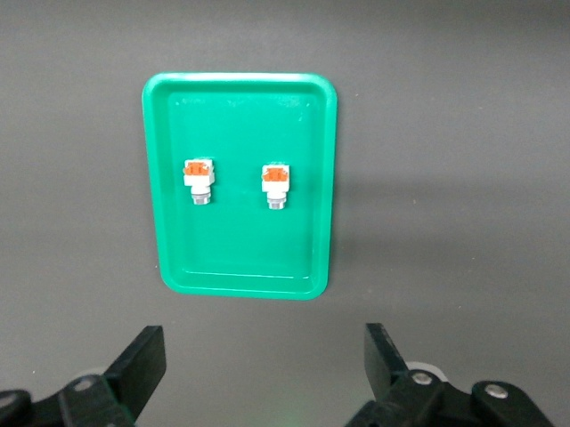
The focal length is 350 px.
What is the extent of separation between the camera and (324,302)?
1.877 ft

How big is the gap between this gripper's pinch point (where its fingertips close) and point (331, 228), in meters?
0.379

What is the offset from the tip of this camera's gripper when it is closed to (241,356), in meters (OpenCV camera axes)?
(-0.072, 0.188, 0.455)

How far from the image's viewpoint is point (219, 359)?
62.6cm

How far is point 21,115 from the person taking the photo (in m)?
0.517

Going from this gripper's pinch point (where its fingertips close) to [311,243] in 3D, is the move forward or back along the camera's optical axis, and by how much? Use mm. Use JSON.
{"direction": "forward", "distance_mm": 377}

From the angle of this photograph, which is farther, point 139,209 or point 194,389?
point 194,389

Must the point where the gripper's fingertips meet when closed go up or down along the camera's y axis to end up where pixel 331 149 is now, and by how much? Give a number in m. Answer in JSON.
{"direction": "up", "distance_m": 0.154}

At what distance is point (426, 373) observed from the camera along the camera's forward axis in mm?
108

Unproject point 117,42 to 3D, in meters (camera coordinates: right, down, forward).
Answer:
(-0.237, -0.244, 0.475)

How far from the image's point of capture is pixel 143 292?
594 mm

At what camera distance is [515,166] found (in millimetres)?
483

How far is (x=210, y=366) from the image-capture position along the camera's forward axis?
63.1 cm

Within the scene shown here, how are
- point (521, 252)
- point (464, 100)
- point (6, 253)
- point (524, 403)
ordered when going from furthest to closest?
point (6, 253) > point (521, 252) > point (464, 100) > point (524, 403)

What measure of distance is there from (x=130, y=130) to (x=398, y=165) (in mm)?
398

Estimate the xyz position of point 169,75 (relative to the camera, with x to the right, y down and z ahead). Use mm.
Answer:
(-159, -192, 462)

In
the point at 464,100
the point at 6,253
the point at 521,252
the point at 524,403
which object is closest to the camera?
the point at 524,403

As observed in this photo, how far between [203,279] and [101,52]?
1.203ft

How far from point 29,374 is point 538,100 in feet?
3.226

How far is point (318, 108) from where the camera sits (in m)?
0.478

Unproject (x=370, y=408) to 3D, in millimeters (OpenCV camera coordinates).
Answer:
(21, 48, 86)

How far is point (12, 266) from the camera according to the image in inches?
23.59

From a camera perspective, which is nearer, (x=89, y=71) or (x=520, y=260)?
(x=89, y=71)

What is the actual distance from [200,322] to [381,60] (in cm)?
50.3

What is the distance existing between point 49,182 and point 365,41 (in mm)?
523

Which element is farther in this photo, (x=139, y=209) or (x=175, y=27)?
(x=139, y=209)

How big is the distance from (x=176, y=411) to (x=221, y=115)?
1.874 ft
